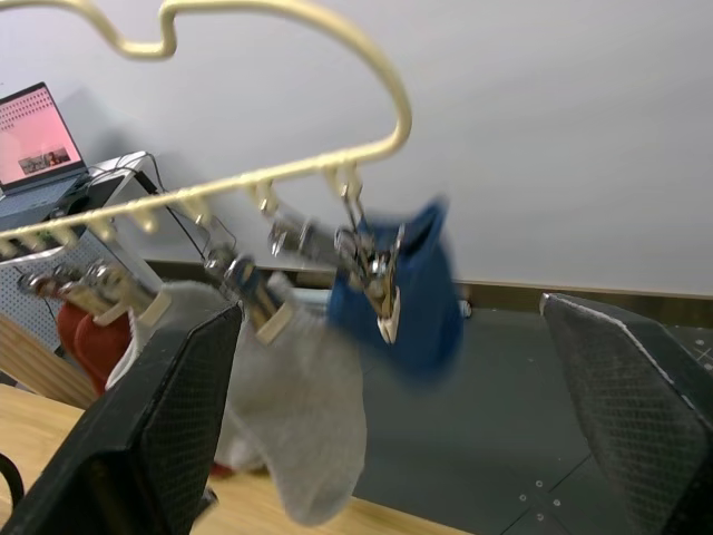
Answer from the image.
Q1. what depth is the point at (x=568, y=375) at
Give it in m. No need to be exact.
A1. Roughly 0.09 m

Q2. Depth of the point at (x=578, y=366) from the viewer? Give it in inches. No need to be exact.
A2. Roughly 3 in

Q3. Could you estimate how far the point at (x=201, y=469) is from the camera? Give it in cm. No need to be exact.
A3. Roughly 8 cm

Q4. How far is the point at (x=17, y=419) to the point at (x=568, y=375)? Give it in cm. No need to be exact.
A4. Roughly 61 cm

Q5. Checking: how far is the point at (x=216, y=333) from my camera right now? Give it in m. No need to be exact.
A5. Roughly 0.08 m

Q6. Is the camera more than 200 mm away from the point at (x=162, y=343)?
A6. Nope

